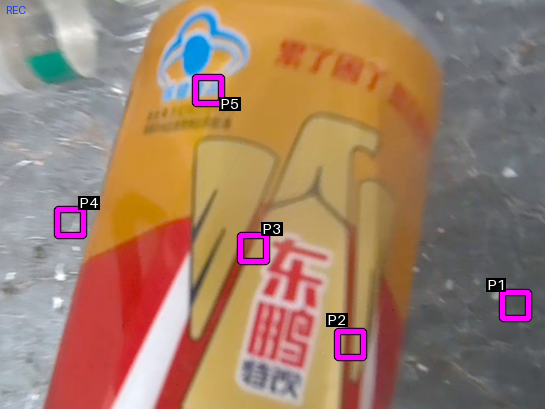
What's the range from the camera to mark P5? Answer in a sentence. It's roughly 0.067 m from the lens.
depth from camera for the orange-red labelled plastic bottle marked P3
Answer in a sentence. It's roughly 0.057 m from the lens.
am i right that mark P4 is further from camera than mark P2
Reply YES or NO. YES
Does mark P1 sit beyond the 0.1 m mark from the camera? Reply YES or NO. YES
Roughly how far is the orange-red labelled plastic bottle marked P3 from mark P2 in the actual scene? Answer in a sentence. They're about 0.018 m apart.
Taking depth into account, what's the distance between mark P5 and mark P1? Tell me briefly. ~0.168 m
